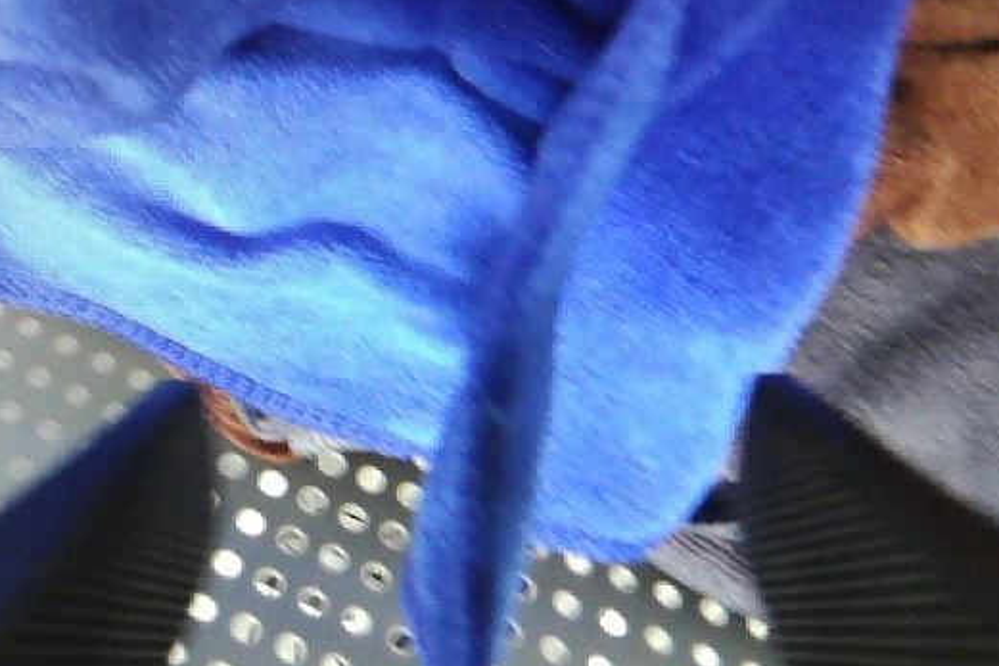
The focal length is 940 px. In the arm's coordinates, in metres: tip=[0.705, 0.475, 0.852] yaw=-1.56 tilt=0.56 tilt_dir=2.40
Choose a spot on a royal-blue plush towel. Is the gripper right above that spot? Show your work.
Royal-blue plush towel: pixel (440, 164)
Going straight down, the gripper lands at: (553, 275)
Offset right in the image ≈ -0.028 m
Offset up in the image ≈ -0.004 m
Image right, in the arm's axes = (cos(yaw), sin(yaw)) = (cos(-1.56), sin(-1.56)) = (0.011, -1.000)
Image up, in the arm's axes = (-sin(yaw), cos(yaw)) = (1.000, 0.011)
Move = offset right × image right + offset up × image up = -0.028 × (0.011, -1.000) + (-0.004) × (1.000, 0.011) = (-0.004, 0.028) m
Goal = tip + move = (0.705, 0.475) + (-0.004, 0.028) = (0.701, 0.503) m
Length of the move = √((-0.004)² + 0.028²) = 0.028 m
Lined up (within 0.02 m)? 0.028 ≥ 0.02, so no
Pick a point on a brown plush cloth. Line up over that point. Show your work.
Brown plush cloth: pixel (984, 106)
Going straight down, the gripper lands at: (553, 275)
Offset right in the image ≈ 0.050 m
Offset up in the image ≈ 0.023 m
Image right, in the arm's axes = (cos(yaw), sin(yaw)) = (cos(-1.56), sin(-1.56)) = (0.011, -1.000)
Image up, in the arm's axes = (-sin(yaw), cos(yaw)) = (1.000, 0.011)
Move = offset right × image right + offset up × image up = 0.050 × (0.011, -1.000) + 0.023 × (1.000, 0.011) = (0.024, -0.050) m
Goal = tip + move = (0.705, 0.475) + (0.024, -0.050) = (0.729, 0.425) m
Length of the move = √(0.024² + (-0.050)²) = 0.055 m
Lined up before moving (within 0.02 m)? 0.055 ≥ 0.02, so no
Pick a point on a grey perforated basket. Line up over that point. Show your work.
Grey perforated basket: pixel (305, 588)
Going straight down, the gripper lands at: (553, 275)
Offset right in the image ≈ -0.042 m
Offset up in the image ≈ -0.100 m
Image right, in the arm's axes = (cos(yaw), sin(yaw)) = (cos(-1.56), sin(-1.56)) = (0.011, -1.000)
Image up, in the arm's axes = (-sin(yaw), cos(yaw)) = (1.000, 0.011)
Move = offset right × image right + offset up × image up = -0.042 × (0.011, -1.000) + (-0.100) × (1.000, 0.011) = (-0.100, 0.041) m
Goal = tip + move = (0.705, 0.475) + (-0.100, 0.041) = (0.605, 0.516) m
Length of the move = √((-0.100)² + 0.041²) = 0.108 m
Lined up before moving (within 0.02 m)? 0.108 ≥ 0.02, so no
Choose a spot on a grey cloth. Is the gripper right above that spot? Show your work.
Grey cloth: pixel (936, 357)
Going straight down, the gripper lands at: (553, 275)
Offset right in the image ≈ 0.058 m
Offset up in the image ≈ -0.016 m
Image right, in the arm's axes = (cos(yaw), sin(yaw)) = (cos(-1.56), sin(-1.56)) = (0.011, -1.000)
Image up, in the arm's axes = (-sin(yaw), cos(yaw)) = (1.000, 0.011)
Move = offset right × image right + offset up × image up = 0.058 × (0.011, -1.000) + (-0.016) × (1.000, 0.011) = (-0.015, -0.058) m
Goal = tip + move = (0.705, 0.475) + (-0.015, -0.058) = (0.690, 0.417) m
Length of the move = √((-0.015)² + (-0.058)²) = 0.060 m
Lined up (within 0.02 m)? 0.060 ≥ 0.02, so no
